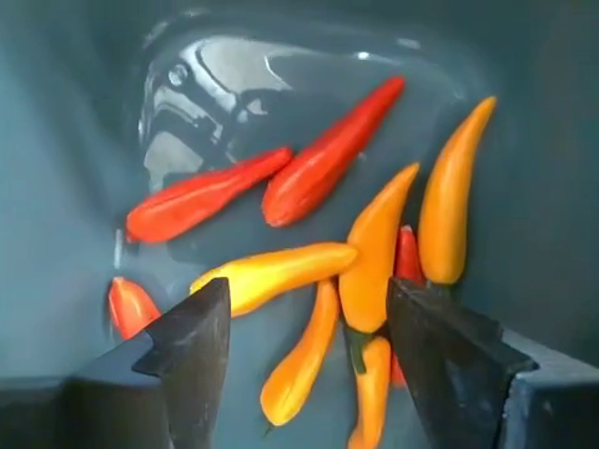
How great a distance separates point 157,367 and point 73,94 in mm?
81

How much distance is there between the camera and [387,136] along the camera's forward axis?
4.99 inches

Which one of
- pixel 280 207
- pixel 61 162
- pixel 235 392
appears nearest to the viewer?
pixel 61 162

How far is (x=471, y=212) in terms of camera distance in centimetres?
12.8

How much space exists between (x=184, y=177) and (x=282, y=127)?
0.035 meters

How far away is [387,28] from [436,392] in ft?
0.318

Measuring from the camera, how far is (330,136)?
0.399 ft

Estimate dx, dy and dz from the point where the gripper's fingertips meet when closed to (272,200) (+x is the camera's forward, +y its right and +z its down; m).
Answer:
(0.014, -0.013, -0.026)

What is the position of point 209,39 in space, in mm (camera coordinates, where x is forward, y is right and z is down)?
(119, -27, -55)

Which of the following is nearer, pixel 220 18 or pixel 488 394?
pixel 488 394

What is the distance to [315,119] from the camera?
12.5 centimetres

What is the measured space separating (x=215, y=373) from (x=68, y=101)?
0.256 ft

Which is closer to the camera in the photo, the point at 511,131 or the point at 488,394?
the point at 488,394

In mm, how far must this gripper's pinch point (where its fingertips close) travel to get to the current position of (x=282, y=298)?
30

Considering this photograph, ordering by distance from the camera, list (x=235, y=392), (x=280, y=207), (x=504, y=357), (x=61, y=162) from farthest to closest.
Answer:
(x=235, y=392)
(x=280, y=207)
(x=61, y=162)
(x=504, y=357)

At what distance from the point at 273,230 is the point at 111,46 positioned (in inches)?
2.80

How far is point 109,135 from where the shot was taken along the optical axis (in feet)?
0.389

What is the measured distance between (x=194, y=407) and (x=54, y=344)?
6.5cm

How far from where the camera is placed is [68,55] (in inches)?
3.86

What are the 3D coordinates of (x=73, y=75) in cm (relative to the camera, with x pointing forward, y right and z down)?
(10.1, -5.9, -3.9)

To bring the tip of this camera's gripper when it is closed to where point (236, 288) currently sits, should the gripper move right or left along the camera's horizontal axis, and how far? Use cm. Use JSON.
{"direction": "left", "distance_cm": 2.4}

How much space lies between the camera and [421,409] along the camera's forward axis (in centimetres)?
8.9

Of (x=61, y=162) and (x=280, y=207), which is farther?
(x=280, y=207)

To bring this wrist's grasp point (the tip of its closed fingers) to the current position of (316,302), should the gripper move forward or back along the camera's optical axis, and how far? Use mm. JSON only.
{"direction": "forward", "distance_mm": 27}

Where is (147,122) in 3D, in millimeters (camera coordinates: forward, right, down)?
(124, -48, -32)

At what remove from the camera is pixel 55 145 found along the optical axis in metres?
0.100

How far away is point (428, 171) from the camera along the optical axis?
0.421 ft
